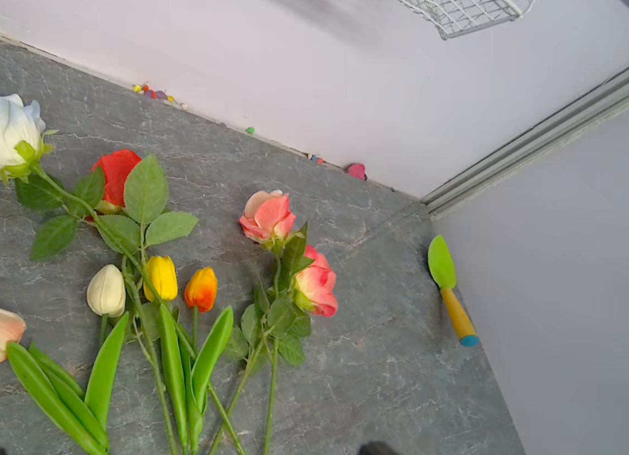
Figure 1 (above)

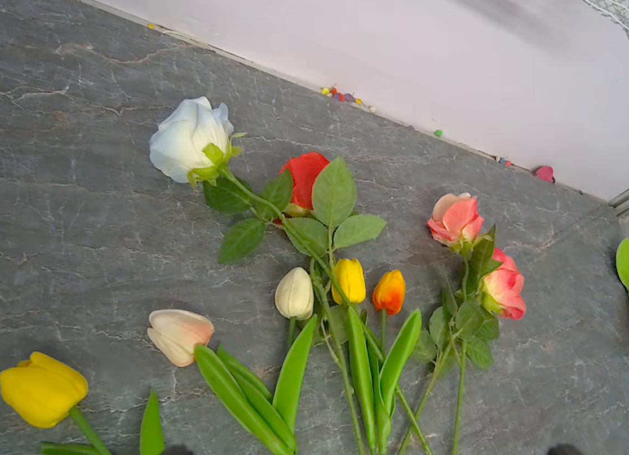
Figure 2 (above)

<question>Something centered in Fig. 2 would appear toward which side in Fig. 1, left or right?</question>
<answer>left</answer>
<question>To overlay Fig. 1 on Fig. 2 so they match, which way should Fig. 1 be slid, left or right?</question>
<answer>right</answer>
